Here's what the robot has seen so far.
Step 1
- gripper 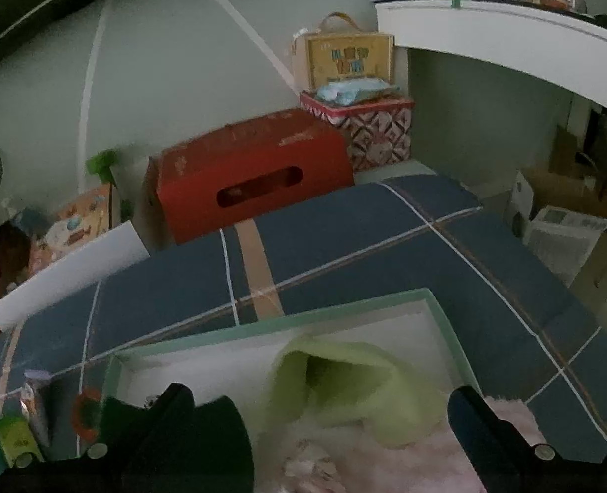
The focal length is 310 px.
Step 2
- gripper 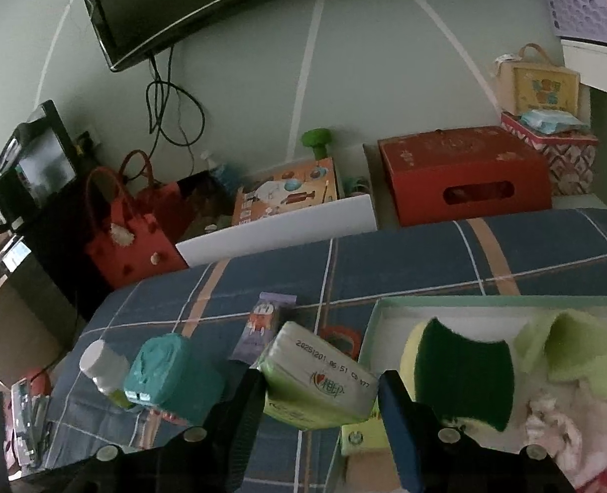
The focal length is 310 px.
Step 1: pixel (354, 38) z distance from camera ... 54 cm
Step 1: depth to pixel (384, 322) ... 25 cm
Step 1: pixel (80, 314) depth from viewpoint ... 33 cm
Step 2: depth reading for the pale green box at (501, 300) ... 26 cm
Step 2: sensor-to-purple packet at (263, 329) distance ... 34 cm
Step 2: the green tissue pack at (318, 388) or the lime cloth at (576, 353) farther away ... The lime cloth
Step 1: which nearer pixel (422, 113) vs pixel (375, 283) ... Pixel (375, 283)
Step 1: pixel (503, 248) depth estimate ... 30 cm
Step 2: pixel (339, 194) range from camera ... 58 cm
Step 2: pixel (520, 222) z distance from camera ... 38 cm
